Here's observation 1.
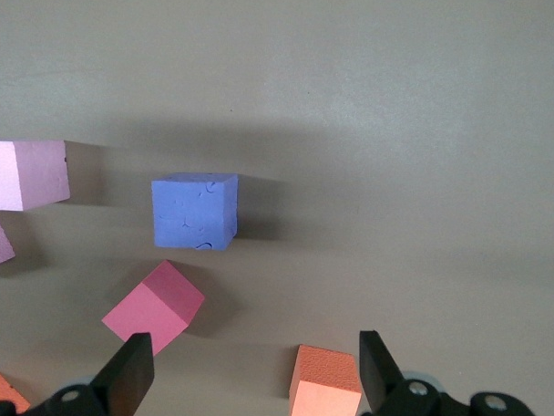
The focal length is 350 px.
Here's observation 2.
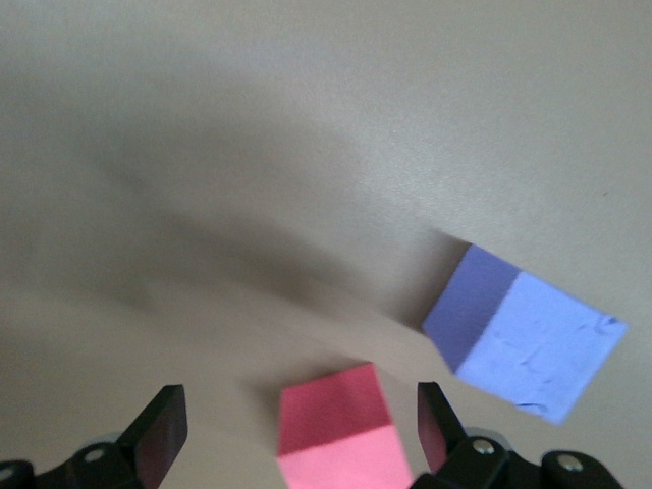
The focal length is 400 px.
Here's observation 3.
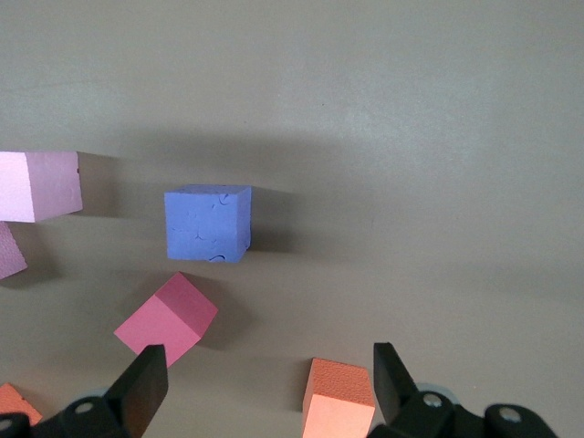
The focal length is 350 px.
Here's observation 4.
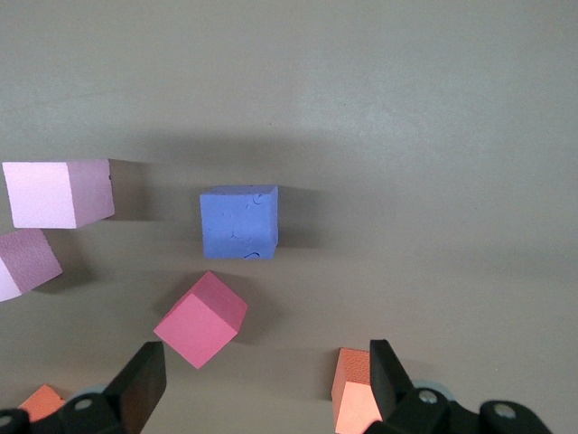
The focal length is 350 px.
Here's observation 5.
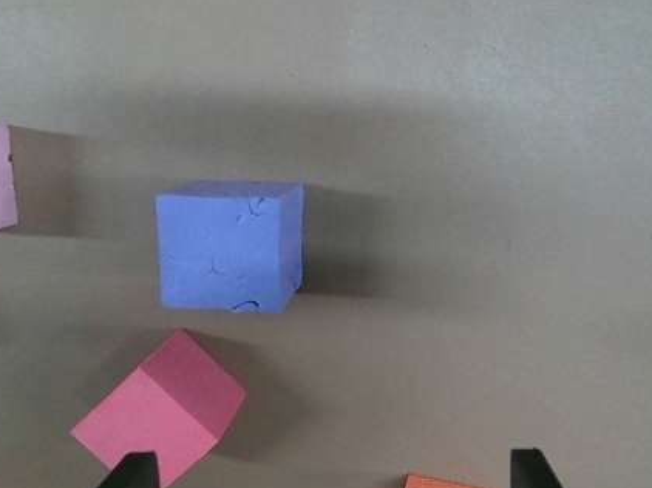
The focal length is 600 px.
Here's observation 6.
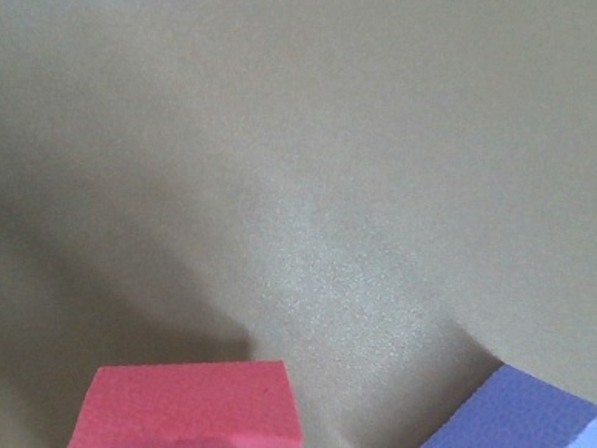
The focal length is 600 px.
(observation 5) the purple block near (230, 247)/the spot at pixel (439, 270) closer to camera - the purple block near (230, 247)
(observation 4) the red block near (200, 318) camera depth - 330 mm
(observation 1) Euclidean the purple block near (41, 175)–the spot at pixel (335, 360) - 340 mm
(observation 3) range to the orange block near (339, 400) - 326 mm
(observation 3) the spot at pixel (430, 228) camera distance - 345 mm
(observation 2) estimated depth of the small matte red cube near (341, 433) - 195 mm
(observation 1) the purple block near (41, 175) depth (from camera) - 322 mm
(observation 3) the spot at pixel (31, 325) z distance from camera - 396 mm
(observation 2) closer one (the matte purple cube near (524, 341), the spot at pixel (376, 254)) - the matte purple cube near (524, 341)
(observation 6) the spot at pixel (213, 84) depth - 211 mm
